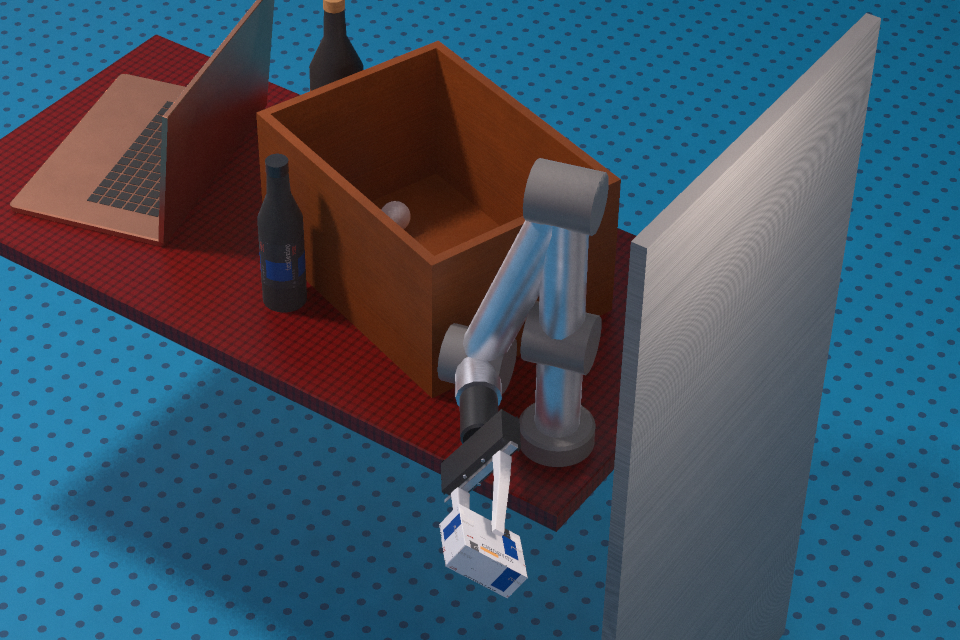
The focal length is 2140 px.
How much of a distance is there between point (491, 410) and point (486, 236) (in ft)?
0.753

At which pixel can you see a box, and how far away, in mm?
(482,551), 2388 mm

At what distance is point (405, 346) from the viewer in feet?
9.065

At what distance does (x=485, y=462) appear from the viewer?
8.242ft

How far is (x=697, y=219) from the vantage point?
92.07 inches

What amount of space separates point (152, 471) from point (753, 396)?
123.3cm

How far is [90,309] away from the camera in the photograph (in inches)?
153.08

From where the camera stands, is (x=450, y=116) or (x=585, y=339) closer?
(x=585, y=339)

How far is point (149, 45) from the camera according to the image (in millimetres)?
3374

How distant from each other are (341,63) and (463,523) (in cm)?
82.8

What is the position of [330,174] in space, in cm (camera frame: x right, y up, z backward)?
(-19.2, 18.7, -275.4)

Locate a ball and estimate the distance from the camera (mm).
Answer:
[397, 213], 2988 mm

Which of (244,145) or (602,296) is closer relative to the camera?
(602,296)

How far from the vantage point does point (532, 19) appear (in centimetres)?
464.5

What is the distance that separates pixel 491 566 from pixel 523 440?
299 mm

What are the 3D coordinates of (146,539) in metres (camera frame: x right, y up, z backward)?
(-0.538, -0.354, -3.454)

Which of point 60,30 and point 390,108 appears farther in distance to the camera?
point 60,30

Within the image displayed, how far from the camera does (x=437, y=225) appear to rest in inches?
119.23

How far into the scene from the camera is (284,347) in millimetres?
2830
